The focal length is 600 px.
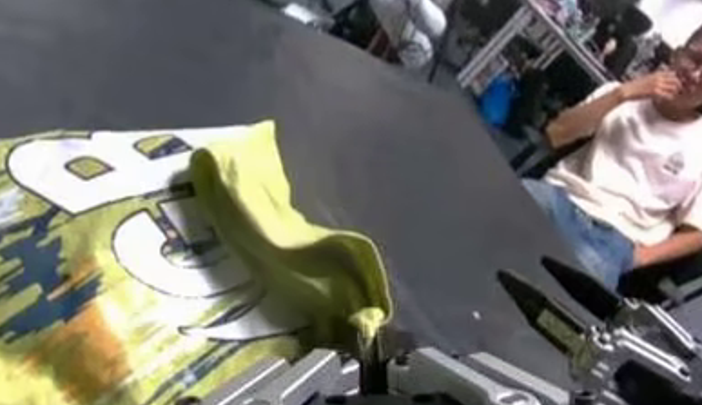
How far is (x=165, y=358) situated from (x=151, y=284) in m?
0.034

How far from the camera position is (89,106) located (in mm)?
340

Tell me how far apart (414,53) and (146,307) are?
207.2cm

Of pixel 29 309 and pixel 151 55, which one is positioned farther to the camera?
pixel 151 55

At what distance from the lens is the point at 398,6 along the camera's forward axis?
2.038 meters

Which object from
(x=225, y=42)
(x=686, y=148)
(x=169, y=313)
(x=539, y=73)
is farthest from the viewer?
(x=539, y=73)

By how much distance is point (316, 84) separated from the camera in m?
0.568

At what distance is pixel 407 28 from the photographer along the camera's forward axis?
2099 millimetres

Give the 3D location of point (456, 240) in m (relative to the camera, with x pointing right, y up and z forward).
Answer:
(0.095, -0.035, 0.543)

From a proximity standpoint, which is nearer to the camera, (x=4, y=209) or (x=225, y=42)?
(x=4, y=209)

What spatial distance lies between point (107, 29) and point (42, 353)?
0.257 meters

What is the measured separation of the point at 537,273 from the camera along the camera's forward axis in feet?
2.061

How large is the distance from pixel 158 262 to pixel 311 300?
0.250 ft

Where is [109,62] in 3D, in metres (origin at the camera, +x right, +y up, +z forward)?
(-0.156, 0.090, 0.380)

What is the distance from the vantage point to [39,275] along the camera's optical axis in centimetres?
23.7

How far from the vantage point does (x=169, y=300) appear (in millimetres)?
276

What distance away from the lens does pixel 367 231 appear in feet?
1.488

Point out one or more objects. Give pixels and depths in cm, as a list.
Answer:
- seated person (650, 162): 148.7 cm
